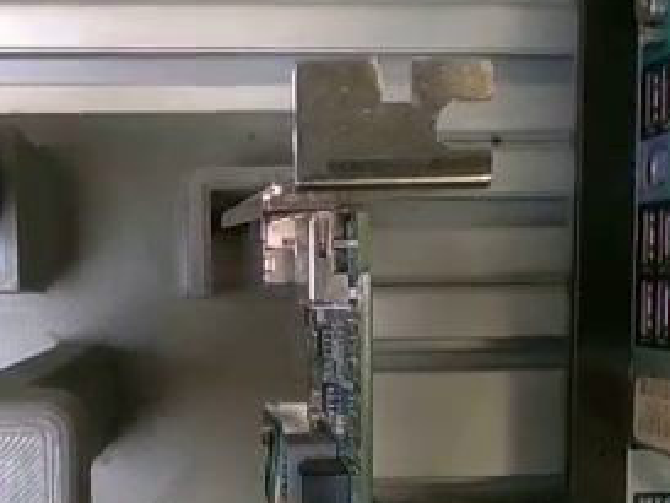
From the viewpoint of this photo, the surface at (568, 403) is 26.3 centimetres away.
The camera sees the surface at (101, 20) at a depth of 26.5 centimetres.
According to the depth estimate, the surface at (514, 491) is 27.6 centimetres from the camera.
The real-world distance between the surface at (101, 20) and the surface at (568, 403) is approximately 16.2 centimetres.
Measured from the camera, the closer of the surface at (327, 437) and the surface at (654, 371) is the surface at (327, 437).
